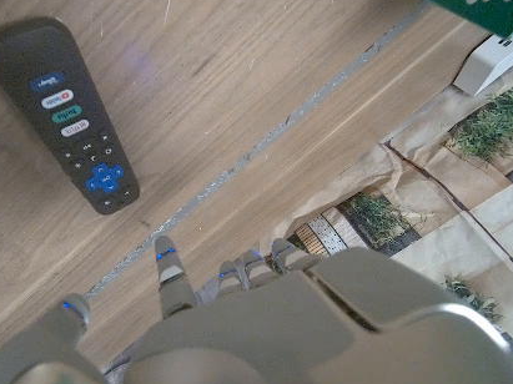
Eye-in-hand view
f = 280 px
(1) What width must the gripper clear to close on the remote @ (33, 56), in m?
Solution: About 0.039 m.
